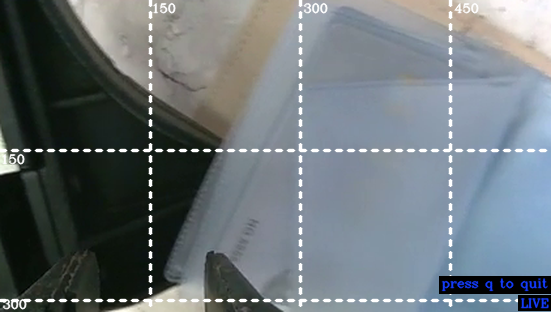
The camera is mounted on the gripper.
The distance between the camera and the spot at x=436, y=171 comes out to 17.3 cm.
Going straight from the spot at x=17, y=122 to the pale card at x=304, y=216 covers 9.0 cm.
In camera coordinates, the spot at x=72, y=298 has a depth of 11.1 cm.
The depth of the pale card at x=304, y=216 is 17.7 cm.
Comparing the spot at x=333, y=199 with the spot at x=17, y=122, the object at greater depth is the spot at x=333, y=199.
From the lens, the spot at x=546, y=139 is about 16.7 cm away.
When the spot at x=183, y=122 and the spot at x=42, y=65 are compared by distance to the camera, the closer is the spot at x=42, y=65.
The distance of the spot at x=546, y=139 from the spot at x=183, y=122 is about 9.7 cm.
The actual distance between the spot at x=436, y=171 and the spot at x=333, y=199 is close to 3.0 cm.
